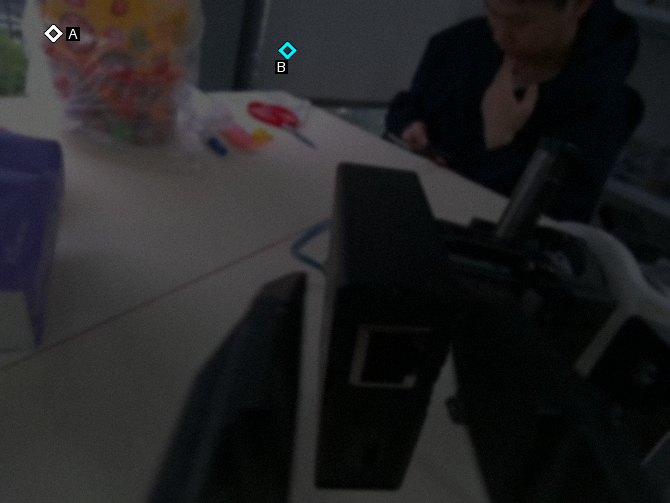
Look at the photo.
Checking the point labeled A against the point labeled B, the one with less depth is the point labeled A.
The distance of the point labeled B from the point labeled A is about 0.674 meters.
